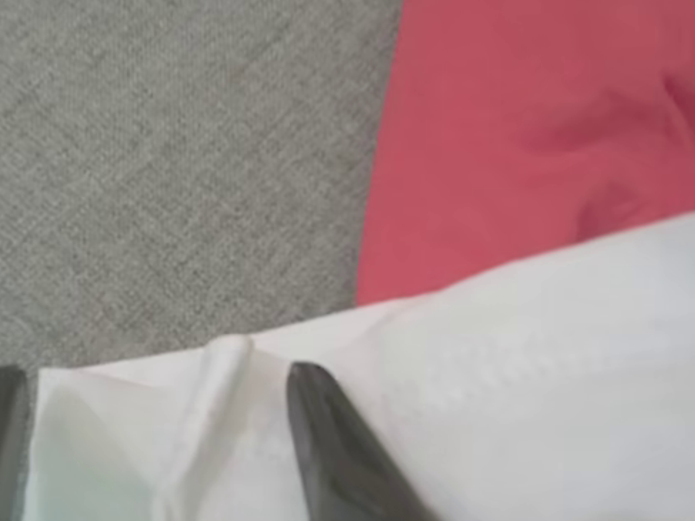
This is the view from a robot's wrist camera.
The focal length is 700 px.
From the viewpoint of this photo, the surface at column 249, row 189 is 13 centimetres away.
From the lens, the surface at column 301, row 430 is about 9 centimetres away.
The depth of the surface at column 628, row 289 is 10 centimetres.
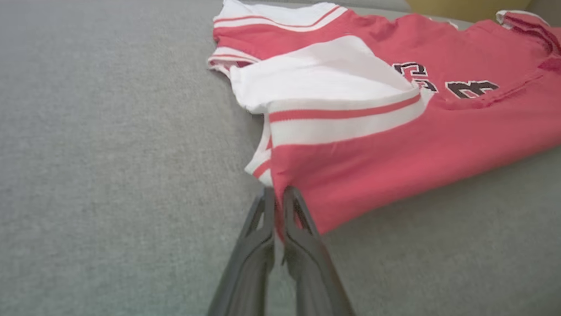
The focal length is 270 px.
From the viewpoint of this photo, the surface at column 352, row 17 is 30 centimetres away.
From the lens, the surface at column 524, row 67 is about 31 centimetres away.
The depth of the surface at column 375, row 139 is 14 centimetres.
